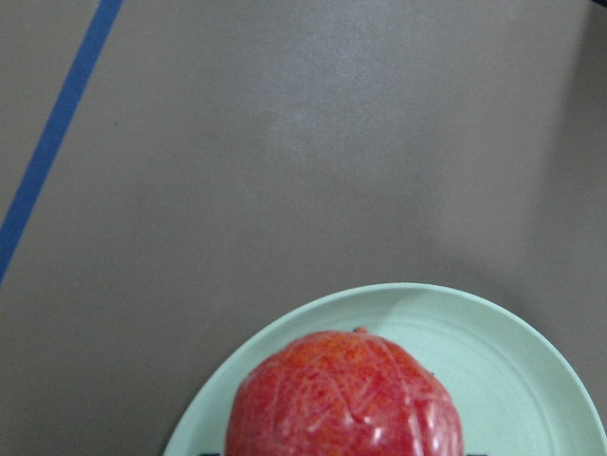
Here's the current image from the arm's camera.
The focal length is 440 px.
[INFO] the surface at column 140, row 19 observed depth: 0.227 m
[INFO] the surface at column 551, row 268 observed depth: 0.255 m
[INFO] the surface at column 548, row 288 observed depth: 0.253 m
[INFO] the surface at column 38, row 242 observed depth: 0.209 m
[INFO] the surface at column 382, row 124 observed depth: 0.246 m
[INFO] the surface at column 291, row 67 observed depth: 0.238 m
